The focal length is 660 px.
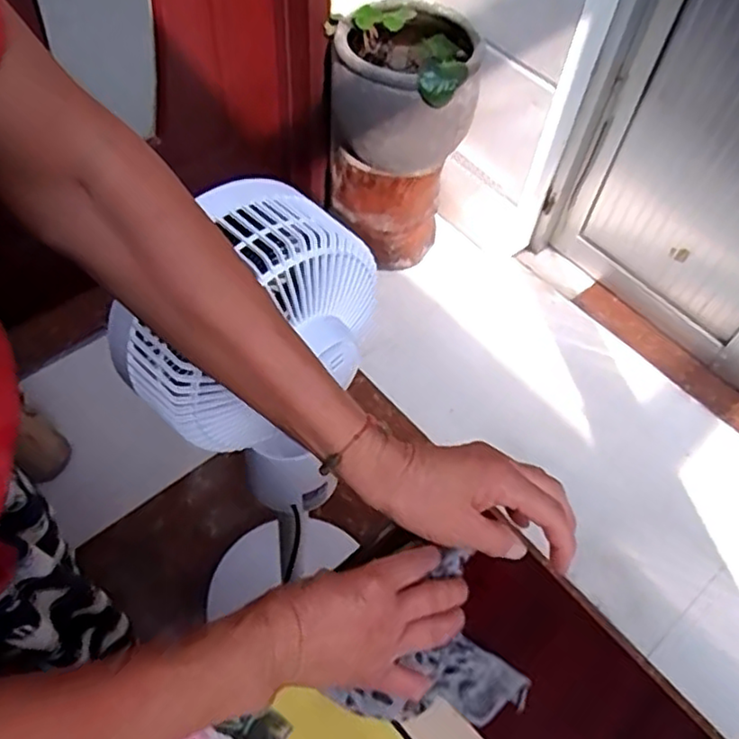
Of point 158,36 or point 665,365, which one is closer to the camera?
point 158,36

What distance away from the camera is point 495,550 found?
38.5cm

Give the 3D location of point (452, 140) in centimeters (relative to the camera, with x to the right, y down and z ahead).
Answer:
(17.2, -47.3, 137.3)

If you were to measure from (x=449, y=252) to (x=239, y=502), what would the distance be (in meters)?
0.875

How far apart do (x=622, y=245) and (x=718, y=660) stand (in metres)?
0.984

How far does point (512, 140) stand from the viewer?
1.515 meters

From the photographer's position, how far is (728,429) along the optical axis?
1.506 meters

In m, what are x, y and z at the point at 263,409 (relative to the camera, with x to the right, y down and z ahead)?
(-0.061, 0.023, 0.384)

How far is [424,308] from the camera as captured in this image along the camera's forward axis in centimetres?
155.9

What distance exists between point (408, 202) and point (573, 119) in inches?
15.62

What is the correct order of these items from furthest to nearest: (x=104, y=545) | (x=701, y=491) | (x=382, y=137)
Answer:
(x=701, y=491) > (x=382, y=137) > (x=104, y=545)

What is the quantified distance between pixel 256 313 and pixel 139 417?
1092 mm

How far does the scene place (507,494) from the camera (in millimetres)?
369

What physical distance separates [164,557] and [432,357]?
0.696 m

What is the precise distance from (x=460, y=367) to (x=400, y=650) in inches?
44.13

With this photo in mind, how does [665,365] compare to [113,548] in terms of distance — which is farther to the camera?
[665,365]

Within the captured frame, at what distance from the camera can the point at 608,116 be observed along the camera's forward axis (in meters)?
1.475

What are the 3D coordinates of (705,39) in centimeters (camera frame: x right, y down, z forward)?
(66.7, -65.6, 131.0)

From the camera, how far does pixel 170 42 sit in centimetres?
124.2

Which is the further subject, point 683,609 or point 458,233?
point 458,233

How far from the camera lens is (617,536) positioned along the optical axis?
1.290 meters

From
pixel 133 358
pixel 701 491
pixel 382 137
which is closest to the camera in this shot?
pixel 133 358

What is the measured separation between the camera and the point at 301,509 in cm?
69.4
